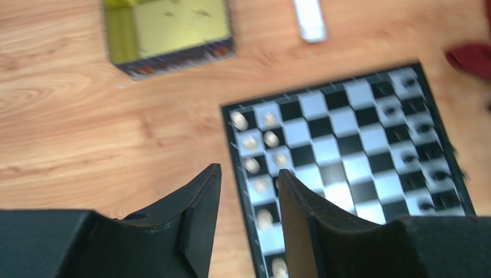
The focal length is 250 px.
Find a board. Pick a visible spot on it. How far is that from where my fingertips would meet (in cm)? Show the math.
Where the fingertips would meet: at (248, 172), depth ≈ 14.9 cm
Board: at (356, 127), depth ≈ 33.1 cm
Forward = object depth - fingertip depth = 33.1 - 14.9 = 18.2 cm
Right of the fingertips ≈ 14.3 cm
Down from the fingertips ≈ -3.7 cm
Distance = √(forward² + right² + down²) = √(18.2² + 14.3² + (-3.7)²) = 23.4 cm
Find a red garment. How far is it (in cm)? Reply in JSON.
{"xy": [469, 57], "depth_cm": 34.3}
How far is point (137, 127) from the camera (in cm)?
36.8
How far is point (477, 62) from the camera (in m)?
0.33
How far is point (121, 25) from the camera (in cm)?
38.3
